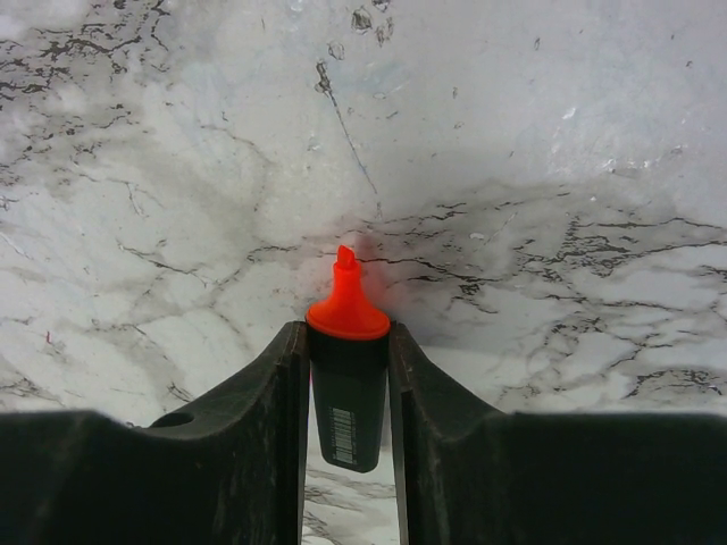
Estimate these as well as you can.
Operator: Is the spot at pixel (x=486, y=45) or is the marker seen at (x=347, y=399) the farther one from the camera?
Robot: the marker seen at (x=347, y=399)
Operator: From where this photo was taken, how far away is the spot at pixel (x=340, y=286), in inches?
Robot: 5.1 in
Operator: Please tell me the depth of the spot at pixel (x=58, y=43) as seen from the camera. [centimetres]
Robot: 12.2 cm
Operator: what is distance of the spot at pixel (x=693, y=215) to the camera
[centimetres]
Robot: 11.0 cm
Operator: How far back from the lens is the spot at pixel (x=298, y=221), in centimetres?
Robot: 13.6 cm
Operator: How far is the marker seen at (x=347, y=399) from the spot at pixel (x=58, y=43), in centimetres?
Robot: 13.5 cm
